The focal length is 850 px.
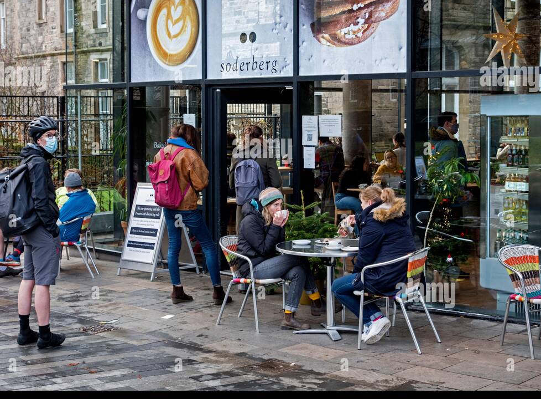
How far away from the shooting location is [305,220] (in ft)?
28.2

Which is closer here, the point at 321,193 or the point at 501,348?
the point at 501,348

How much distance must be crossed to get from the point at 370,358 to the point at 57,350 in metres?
2.63

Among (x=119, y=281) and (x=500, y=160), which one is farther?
(x=119, y=281)

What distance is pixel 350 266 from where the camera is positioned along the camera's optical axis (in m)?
9.48

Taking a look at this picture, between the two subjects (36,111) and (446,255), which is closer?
(446,255)

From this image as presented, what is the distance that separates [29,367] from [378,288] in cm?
289

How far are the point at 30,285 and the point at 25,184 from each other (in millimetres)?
885

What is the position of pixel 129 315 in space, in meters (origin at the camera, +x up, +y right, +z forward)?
(-1.18, -1.44, 8.66)

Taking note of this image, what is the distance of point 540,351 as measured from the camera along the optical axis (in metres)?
7.10

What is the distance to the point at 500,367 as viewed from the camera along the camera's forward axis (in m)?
6.61

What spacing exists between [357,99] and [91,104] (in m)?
5.11

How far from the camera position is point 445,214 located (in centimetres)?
869

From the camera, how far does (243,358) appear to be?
6.91 meters

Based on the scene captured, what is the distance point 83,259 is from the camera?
1086cm

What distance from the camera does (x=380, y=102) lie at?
351 inches

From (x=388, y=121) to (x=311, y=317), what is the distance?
221 centimetres

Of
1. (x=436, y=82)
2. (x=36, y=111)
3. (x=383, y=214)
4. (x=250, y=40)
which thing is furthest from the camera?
(x=36, y=111)

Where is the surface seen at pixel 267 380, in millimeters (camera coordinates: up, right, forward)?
(-1332, -23, 6288)

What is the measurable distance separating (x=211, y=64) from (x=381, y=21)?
2720 mm

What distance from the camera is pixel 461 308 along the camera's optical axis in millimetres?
8555

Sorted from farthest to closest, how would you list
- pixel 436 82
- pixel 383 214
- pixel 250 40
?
pixel 250 40, pixel 436 82, pixel 383 214
